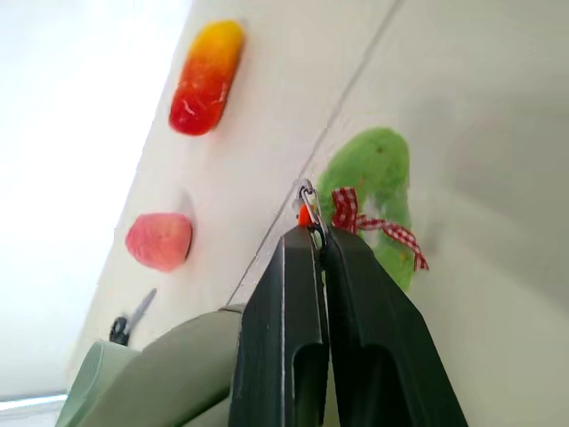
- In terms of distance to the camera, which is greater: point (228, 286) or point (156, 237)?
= point (156, 237)
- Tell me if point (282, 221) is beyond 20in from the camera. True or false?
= False.
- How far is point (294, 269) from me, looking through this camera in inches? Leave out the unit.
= 2.8
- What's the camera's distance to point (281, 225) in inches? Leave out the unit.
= 9.9
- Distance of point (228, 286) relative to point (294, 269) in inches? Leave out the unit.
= 9.3
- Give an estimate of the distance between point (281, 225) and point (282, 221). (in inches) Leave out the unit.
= 0.1
